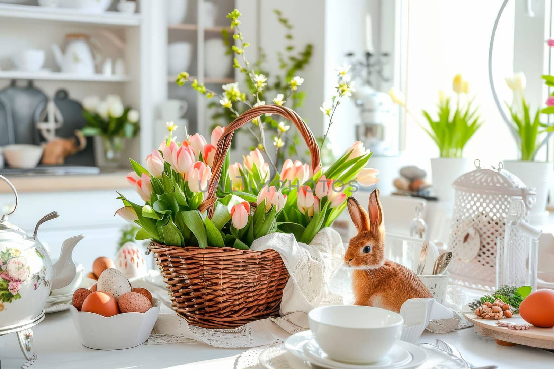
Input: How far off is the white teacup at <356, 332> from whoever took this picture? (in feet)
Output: 3
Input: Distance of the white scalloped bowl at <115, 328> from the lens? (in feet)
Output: 4
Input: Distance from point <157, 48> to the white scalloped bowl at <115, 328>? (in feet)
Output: 7
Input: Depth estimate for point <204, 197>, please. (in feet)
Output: 4
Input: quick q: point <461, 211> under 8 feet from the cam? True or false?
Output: true
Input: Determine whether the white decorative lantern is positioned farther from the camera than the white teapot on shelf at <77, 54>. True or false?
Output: false
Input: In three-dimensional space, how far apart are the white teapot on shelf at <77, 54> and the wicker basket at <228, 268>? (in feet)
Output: 7
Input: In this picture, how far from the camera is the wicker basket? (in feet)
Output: 4
